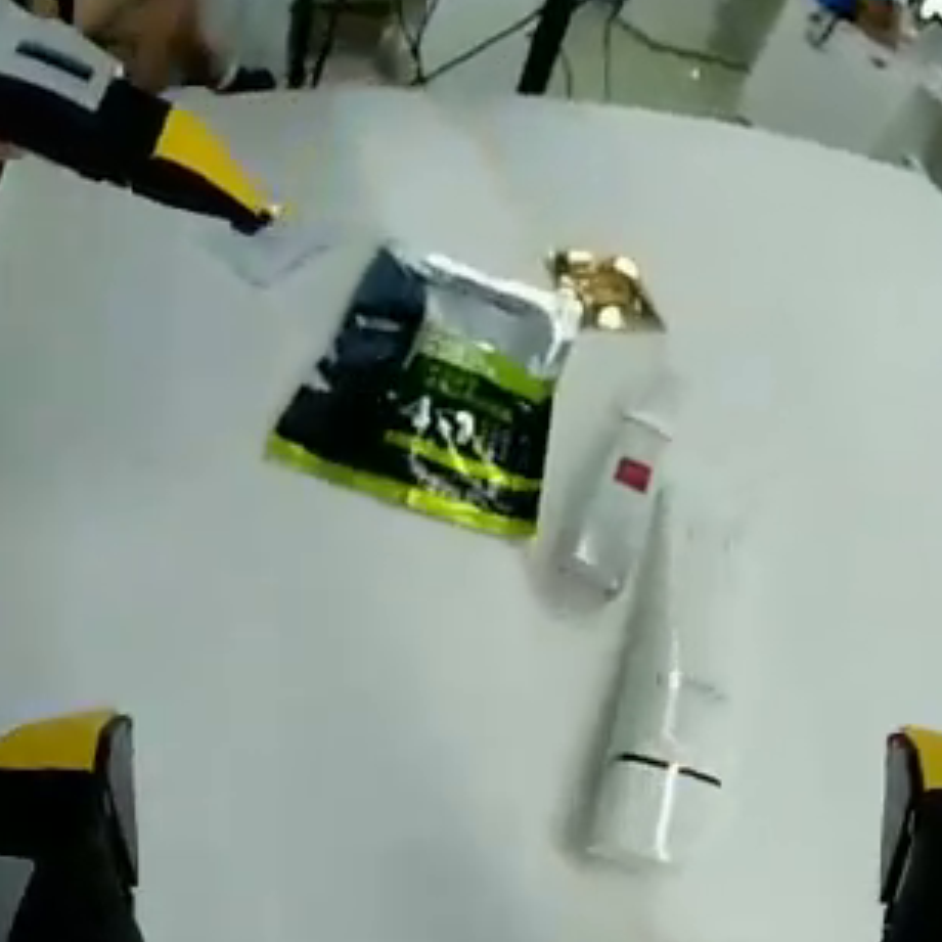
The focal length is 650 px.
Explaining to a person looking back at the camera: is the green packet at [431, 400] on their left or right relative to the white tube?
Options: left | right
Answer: right
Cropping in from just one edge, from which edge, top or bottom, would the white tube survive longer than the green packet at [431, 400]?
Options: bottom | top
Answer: top
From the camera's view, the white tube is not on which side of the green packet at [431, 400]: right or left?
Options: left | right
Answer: left
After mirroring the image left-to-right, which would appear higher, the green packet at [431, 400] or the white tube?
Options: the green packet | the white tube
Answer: the green packet
